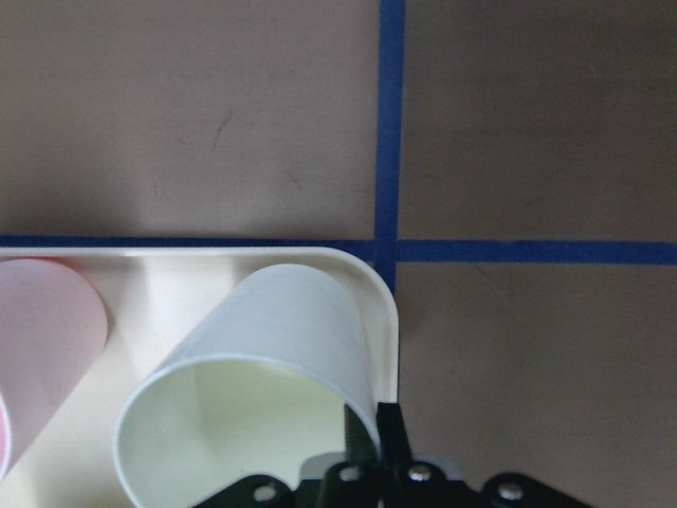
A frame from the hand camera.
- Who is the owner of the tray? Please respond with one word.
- Unknown
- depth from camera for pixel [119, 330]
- 22 cm
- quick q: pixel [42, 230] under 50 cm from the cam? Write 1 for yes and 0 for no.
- 1
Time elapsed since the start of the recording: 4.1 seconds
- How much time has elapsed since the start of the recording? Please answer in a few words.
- 4.1 seconds
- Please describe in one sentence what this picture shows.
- A black gripper is positioned at the rim of a pale cup lying on its side in a cream tray, beside a pink cup, on a brownish-grey surface marked with blue lines.
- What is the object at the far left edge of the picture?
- A pink cup
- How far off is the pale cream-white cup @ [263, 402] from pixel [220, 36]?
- 14 cm
